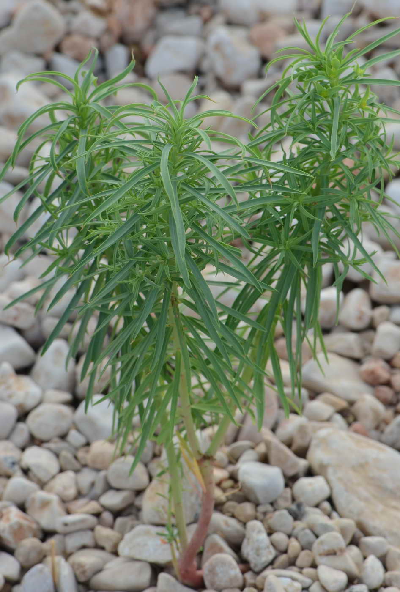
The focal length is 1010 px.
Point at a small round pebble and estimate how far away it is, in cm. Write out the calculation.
Position in the image: (50, 421)
Opposite edges: (28, 427), (72, 414)
Span in the image = sqrt((72 - 28)^2 + (427 - 414)^2) = 46 px
True span ≈ 3.1 cm
Distance = focal length * true span / span in the image = 1010 * 3.1 / 46 = 68.1 cm
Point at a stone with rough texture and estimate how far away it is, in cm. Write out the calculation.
Position in the image: (335, 377)
Opposite edges: (303, 366), (372, 389)
Span in the image = sqrt((372 - 303)^2 + (389 - 366)^2) = 73 px
True span ≈ 5.2 cm
Distance = focal length * true span / span in the image = 1010 * 5.2 / 73 = 71.9 cm
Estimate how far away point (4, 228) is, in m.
0.832
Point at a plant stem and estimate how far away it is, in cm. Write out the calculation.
Position in the image: (183, 376)
Opposite edges: (173, 284), (196, 459)
Span in the image = sqrt((196 - 173)^2 + (459 - 284)^2) = 177 px
True span ≈ 8.7 cm
Distance = focal length * true span / span in the image = 1010 * 8.7 / 177 = 49.6 cm
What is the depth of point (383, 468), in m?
0.632
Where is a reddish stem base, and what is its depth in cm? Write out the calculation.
Position in the image: (199, 532)
Opposite edges: (187, 584), (209, 460)
Span in the image = sqrt((209 - 187)^2 + (584 - 460)^2) = 126 px
True span ≈ 6.9 cm
Distance = focal length * true span / span in the image = 1010 * 6.9 / 126 = 55.3 cm
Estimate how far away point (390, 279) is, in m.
0.755
